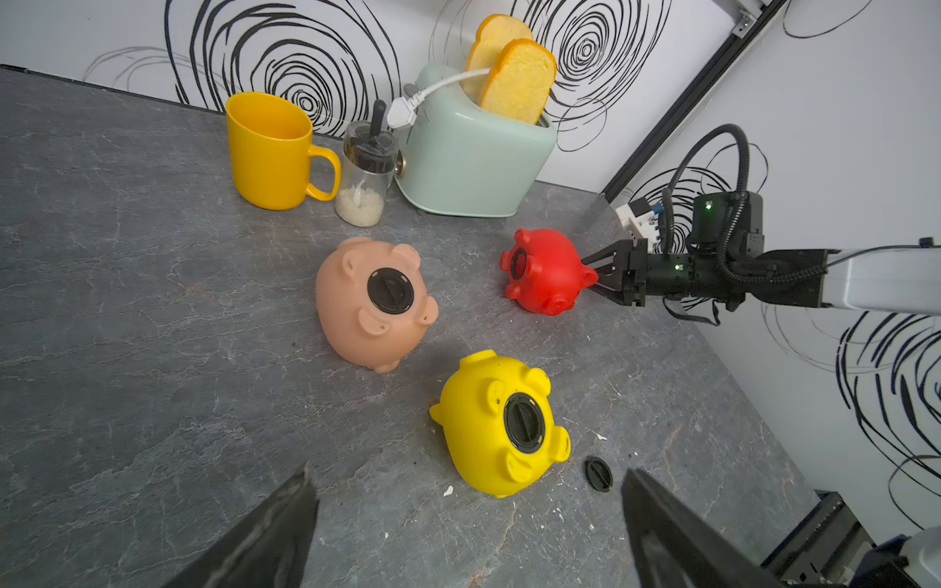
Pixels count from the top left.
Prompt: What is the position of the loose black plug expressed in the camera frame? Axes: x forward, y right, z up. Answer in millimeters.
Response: (390, 156, -196)

